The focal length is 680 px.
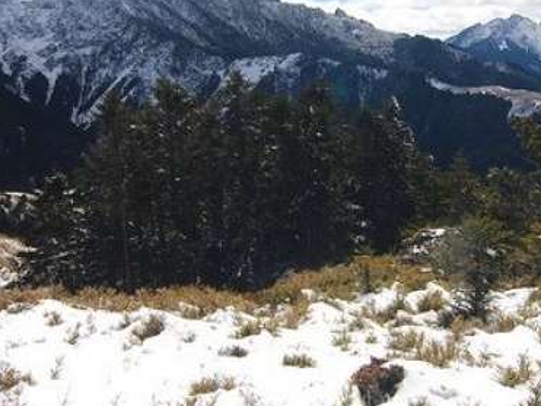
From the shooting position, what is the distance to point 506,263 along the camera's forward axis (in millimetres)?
12020

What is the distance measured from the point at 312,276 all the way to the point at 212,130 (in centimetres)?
3234

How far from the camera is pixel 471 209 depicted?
1585 inches

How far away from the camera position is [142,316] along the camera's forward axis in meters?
9.59

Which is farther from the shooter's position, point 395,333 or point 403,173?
point 403,173

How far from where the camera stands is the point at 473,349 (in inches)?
313

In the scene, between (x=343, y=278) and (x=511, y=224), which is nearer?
(x=343, y=278)

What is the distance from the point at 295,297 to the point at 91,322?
3916mm

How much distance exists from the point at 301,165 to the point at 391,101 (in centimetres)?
1129

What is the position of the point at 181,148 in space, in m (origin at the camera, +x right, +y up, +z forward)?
(-5.68, 3.51, 44.61)

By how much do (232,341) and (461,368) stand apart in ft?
9.46

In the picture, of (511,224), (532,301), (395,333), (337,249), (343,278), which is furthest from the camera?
(337,249)

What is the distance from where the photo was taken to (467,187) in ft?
165

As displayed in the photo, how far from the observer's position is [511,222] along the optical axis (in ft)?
79.7

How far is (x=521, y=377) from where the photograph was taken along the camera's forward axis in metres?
6.56

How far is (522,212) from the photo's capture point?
24890 mm

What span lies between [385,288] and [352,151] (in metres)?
36.1

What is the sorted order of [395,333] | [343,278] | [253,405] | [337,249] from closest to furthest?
1. [253,405]
2. [395,333]
3. [343,278]
4. [337,249]

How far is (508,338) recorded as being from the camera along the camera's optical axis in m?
8.36

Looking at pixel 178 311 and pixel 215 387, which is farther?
pixel 178 311

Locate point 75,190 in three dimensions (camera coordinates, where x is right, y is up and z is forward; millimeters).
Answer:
(-13089, 819, 47112)

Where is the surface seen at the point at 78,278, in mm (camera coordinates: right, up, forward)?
(-12635, -4964, 46029)

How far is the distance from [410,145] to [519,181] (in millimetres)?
25482
